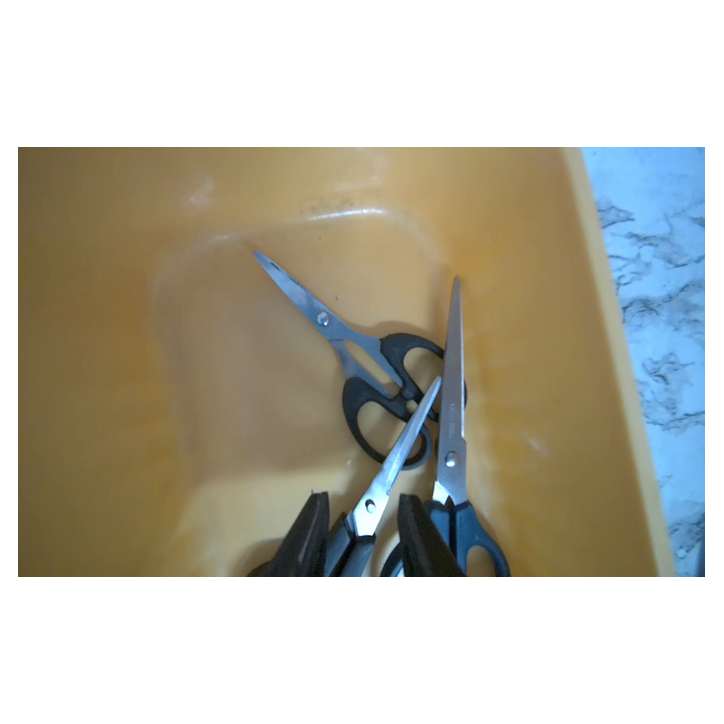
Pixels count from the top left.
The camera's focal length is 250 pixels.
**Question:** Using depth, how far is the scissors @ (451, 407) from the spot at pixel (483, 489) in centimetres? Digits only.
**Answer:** 5.0

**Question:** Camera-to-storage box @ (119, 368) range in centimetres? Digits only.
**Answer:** 9.2

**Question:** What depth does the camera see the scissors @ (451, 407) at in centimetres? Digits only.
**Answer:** 11.7

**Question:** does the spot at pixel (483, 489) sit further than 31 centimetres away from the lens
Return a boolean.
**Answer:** false

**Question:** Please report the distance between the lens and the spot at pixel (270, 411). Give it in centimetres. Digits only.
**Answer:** 11.9

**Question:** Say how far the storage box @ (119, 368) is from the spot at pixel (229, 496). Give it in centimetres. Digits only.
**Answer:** 6.7

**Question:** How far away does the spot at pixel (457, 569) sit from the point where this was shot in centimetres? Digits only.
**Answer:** 6.4

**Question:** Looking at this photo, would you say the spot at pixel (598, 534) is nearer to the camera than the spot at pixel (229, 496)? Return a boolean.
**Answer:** true

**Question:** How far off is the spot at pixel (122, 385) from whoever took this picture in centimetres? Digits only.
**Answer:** 9.2

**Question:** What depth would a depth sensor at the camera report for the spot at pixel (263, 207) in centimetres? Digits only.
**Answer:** 11.8

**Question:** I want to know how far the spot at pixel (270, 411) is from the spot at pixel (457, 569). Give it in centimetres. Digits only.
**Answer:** 9.2

